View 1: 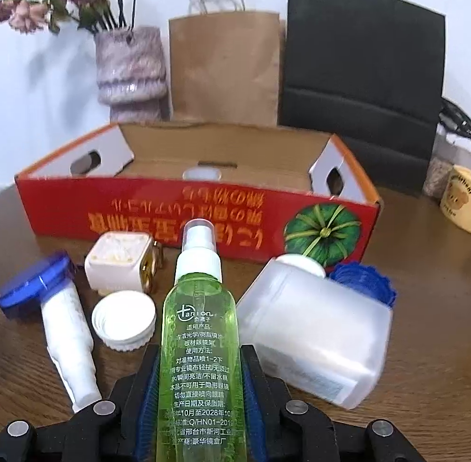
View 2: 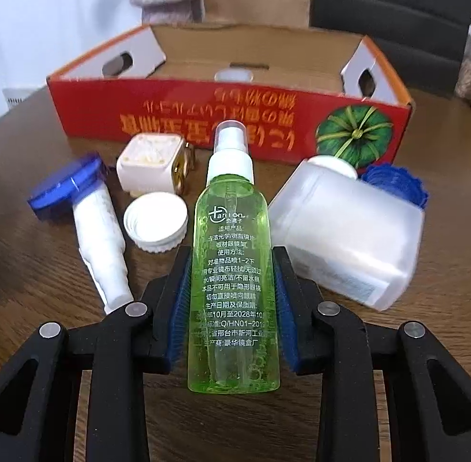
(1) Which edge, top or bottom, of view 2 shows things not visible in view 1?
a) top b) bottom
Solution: b
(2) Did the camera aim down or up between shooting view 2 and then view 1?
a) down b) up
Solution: b
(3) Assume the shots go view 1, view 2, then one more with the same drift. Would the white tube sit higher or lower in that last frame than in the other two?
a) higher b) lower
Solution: a
